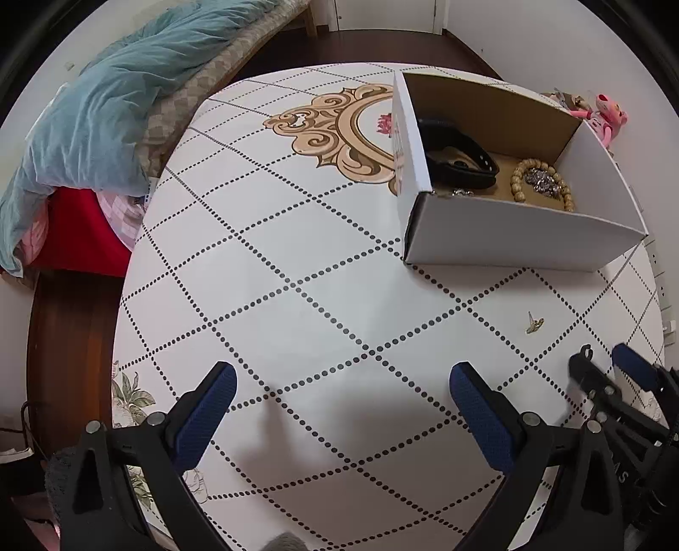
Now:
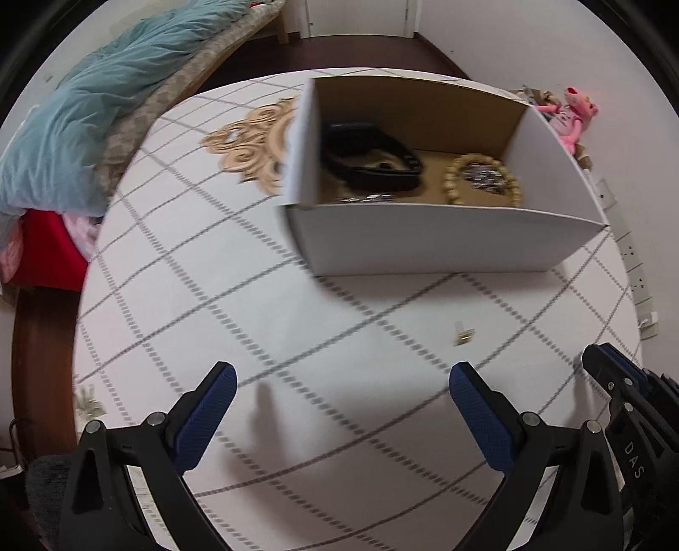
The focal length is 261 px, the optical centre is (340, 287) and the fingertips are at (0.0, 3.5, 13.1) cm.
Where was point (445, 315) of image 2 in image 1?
[519, 305]
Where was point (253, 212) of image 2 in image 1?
[334, 197]
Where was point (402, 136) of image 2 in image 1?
[475, 137]
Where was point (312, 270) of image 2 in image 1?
[404, 257]
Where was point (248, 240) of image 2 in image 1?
[337, 224]
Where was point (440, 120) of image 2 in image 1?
[508, 126]
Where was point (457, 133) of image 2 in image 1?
[521, 139]
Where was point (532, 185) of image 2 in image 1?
[582, 192]
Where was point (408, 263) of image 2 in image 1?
[494, 256]
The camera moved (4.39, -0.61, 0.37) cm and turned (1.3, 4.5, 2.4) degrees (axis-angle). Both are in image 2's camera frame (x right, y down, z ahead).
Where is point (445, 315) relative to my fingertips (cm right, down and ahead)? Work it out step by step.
In image 1: (519, 305)
Lens distortion: too large to triangulate
Depth by eye ≈ 14.9 cm
Right of the camera ≈ 6.4 cm
Down from the camera ≈ 1.7 cm
Offset = (right, down, depth) - fingertips = (6.4, 1.7, 14.9) - (0.0, 3.5, 13.1) = (6.4, -1.8, 1.8) cm
Between the fingers? no
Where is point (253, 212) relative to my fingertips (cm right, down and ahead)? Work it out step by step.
In image 1: (334, 197)
Lens distortion: too large to triangulate
Depth by eye ≈ 18.0 cm
Right of the camera ≈ -6.4 cm
Down from the camera ≈ -5.6 cm
Offset = (right, down, depth) - fingertips = (-6.4, -5.6, 18.0) - (0.0, 3.5, 13.1) = (-6.4, -9.1, 4.9) cm
Between the fingers? no
